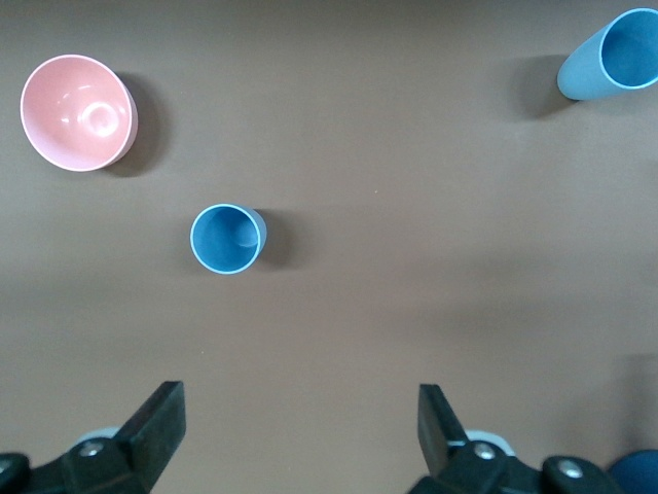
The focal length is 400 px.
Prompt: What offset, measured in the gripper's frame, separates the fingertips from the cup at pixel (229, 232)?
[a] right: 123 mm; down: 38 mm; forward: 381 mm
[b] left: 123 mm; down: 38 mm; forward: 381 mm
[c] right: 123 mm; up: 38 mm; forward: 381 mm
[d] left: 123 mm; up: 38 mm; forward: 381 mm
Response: d

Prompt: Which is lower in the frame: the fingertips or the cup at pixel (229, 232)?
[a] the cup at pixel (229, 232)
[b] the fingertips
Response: b

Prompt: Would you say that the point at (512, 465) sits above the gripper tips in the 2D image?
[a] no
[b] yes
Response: a

